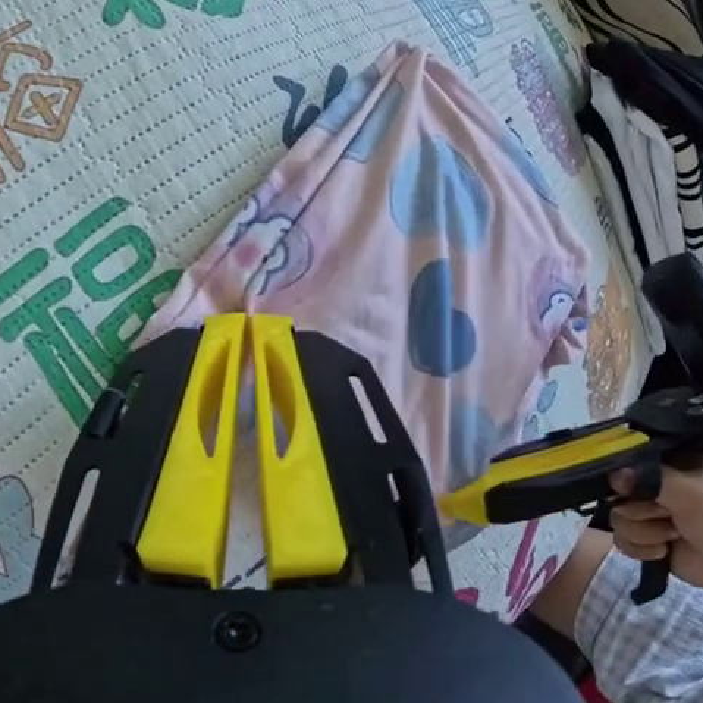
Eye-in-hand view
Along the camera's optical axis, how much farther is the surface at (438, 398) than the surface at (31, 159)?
11.0 cm.
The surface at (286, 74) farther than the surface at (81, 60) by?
7.4 cm.
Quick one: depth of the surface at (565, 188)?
47.6 cm.
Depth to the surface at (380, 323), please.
23.1 cm.
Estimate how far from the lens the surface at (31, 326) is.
16.2 cm.
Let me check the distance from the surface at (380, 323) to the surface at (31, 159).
21.3 cm.
